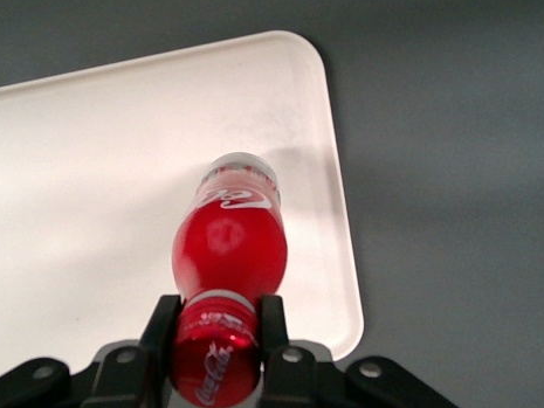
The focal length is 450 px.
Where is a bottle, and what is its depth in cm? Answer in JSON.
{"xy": [231, 242], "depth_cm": 17.3}
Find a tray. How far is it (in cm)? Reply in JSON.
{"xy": [39, 195], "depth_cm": 37.3}
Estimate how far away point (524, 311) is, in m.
0.355
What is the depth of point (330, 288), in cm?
36.3
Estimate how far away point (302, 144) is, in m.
0.345
